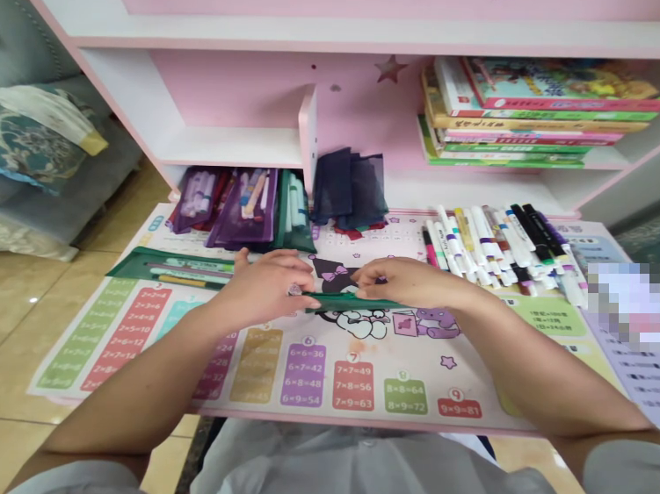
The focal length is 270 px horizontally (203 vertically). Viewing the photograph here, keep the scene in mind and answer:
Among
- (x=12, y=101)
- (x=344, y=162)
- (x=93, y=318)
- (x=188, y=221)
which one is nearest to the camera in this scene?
(x=93, y=318)

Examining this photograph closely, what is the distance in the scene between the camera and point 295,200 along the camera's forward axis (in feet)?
1.52

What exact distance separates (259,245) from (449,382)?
337 mm

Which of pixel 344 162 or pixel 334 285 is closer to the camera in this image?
pixel 334 285

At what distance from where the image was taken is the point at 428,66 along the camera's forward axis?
40.7 centimetres

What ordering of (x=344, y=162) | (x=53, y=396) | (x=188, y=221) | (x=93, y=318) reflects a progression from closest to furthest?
1. (x=53, y=396)
2. (x=93, y=318)
3. (x=188, y=221)
4. (x=344, y=162)

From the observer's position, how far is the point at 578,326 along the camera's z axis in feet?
1.26

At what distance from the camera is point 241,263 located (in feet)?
1.04

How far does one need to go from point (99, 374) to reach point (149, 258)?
20.9 centimetres

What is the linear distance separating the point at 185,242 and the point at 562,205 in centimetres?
70.6

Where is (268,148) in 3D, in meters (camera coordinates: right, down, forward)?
(-0.109, -0.230, 0.482)

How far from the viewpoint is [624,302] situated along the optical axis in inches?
15.63

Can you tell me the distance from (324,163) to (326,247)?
24.8 centimetres

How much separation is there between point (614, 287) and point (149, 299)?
0.67 metres

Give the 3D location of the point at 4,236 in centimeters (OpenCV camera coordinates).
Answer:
(-113.9, -5.0, 90.9)

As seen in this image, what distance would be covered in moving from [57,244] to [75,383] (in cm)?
111.4

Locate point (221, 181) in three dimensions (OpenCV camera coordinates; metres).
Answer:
(-0.200, -0.159, 0.496)

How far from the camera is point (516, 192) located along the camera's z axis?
57.5cm

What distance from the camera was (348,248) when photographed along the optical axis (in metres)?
0.46

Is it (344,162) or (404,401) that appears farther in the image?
(344,162)

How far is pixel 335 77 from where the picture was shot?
0.44 m

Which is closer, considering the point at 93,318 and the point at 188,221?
the point at 93,318

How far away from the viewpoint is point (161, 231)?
45.7 cm
